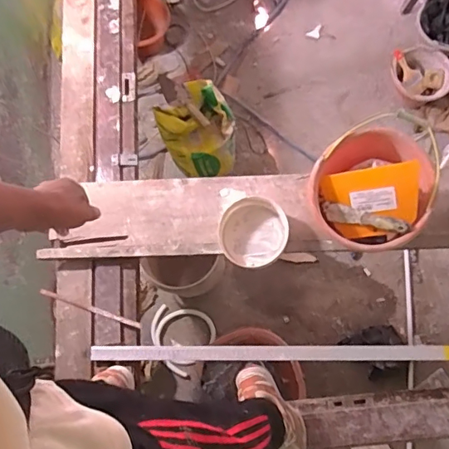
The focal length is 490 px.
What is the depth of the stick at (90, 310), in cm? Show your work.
Edge pixels: (40, 291), (140, 328)
True size ≈ 28.4 cm
Apparent size = √((140 - 40)² + (328 - 291)²) = 107 px
Depth = focal length × true size / apparent size = 490 × 28.4 / 107 = 130.1 cm
